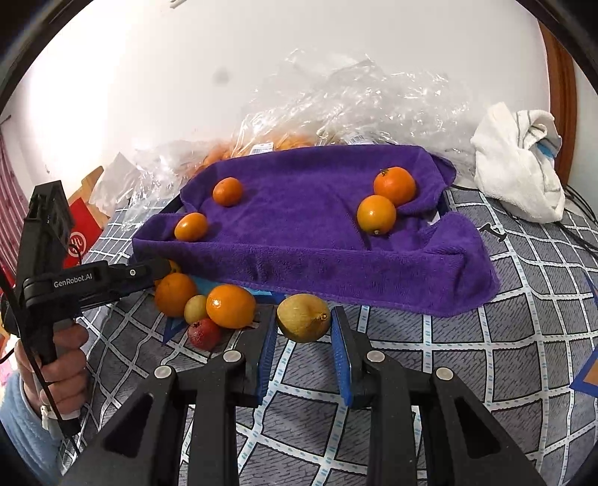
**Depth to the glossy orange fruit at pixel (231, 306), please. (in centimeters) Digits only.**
14.6

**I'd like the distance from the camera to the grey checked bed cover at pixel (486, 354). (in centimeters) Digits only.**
9.7

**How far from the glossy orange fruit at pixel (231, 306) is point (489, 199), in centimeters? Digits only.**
28.2

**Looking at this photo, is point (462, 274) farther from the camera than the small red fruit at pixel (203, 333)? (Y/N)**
N

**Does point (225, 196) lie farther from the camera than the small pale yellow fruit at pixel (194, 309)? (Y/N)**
Y

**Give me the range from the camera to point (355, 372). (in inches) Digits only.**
2.7

